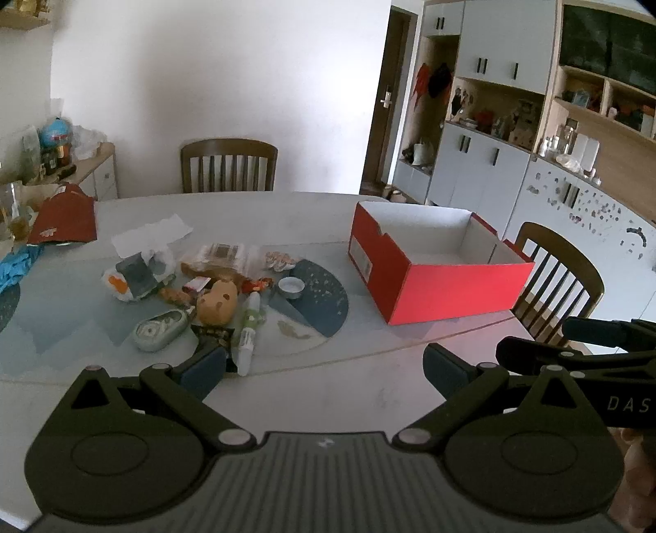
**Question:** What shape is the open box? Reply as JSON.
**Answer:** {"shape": "rectangular"}

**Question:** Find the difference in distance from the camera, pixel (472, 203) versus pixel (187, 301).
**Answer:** 76.0 in

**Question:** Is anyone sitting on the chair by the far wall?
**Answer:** No, it's empty.

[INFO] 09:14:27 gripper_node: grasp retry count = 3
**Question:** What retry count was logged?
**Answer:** 3 retries

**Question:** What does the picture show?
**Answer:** A black gripper faces a pale table holding a cluster of small items and an open box, with wooden chairs and cabinets behind.

